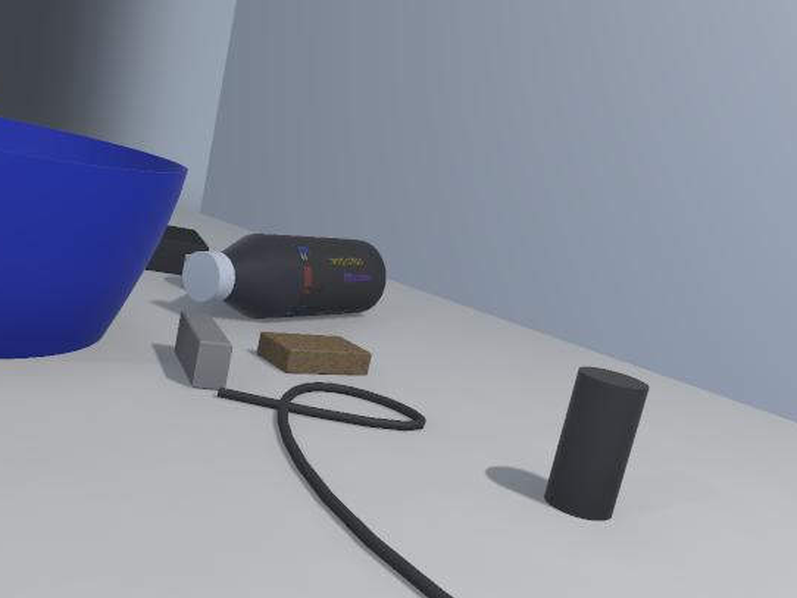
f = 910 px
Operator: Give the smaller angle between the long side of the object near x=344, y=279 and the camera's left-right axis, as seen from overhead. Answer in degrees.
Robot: 57 deg
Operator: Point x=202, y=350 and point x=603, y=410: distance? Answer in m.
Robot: 0.180 m
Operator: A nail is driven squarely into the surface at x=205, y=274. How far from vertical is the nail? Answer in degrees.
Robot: 90 deg
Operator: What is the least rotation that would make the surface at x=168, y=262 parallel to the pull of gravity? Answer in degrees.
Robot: 0 deg
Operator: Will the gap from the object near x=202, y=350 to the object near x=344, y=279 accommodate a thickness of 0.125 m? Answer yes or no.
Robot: No
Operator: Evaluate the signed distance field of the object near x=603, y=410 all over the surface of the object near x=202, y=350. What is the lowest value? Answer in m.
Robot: 0.153 m
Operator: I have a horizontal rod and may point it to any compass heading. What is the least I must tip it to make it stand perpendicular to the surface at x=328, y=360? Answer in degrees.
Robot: 1 deg
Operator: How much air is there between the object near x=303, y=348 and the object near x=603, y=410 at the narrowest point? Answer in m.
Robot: 0.153 m
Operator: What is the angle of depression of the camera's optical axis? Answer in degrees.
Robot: 9 deg
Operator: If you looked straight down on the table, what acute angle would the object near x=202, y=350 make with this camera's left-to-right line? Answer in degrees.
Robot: 68 deg
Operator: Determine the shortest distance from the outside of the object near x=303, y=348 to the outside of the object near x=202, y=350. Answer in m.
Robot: 0.035 m
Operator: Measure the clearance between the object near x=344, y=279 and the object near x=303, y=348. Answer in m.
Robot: 0.053 m
